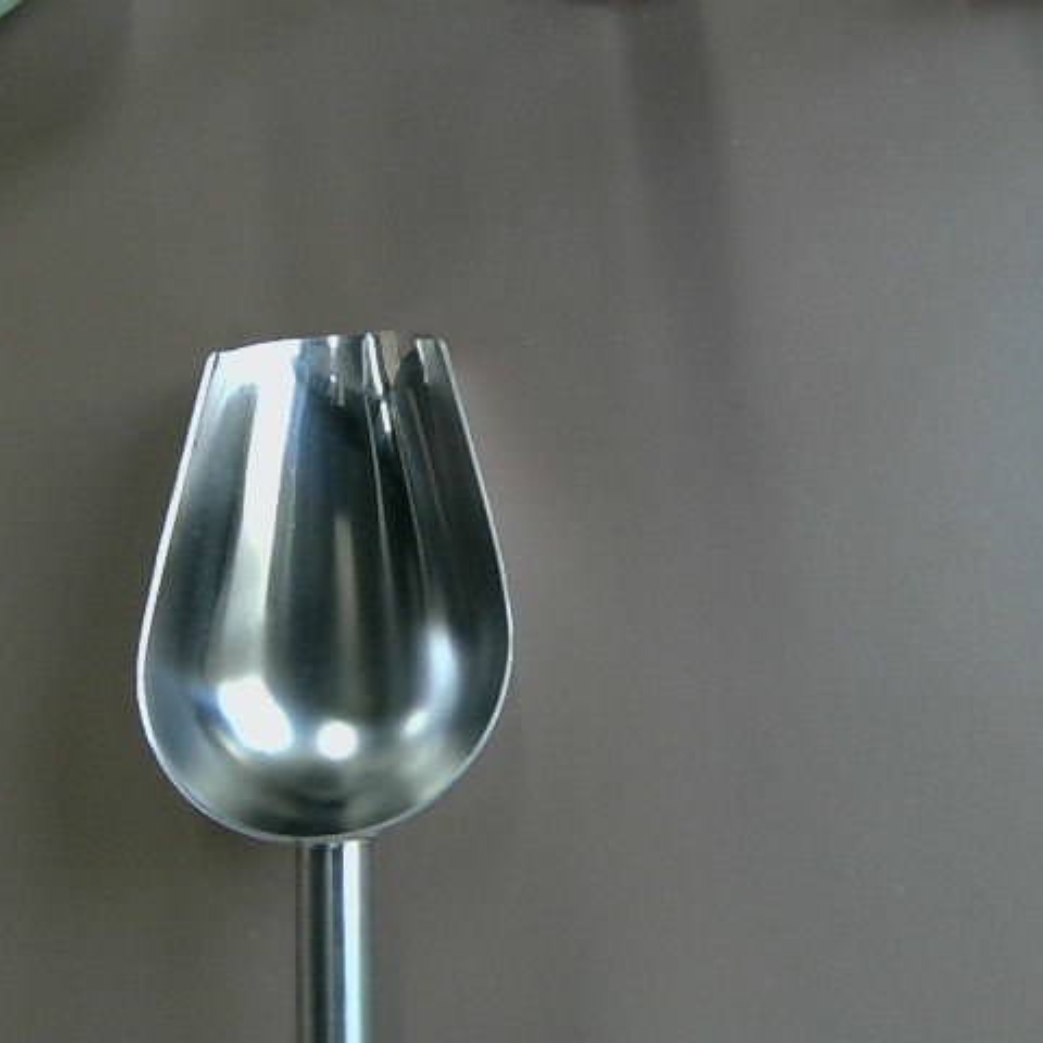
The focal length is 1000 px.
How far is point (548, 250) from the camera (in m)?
0.309
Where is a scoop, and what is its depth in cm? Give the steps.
Pixel: (327, 631)
Endpoints: (141, 640), (496, 716)
Span in the image = √((496 − 141)² + (716 − 640)²) = 363 px
True span ≈ 9.5 cm
Depth = focal length × true span / span in the image = 1000 × 9.5 / 363 = 26.2 cm
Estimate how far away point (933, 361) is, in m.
0.297
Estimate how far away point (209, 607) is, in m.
0.273
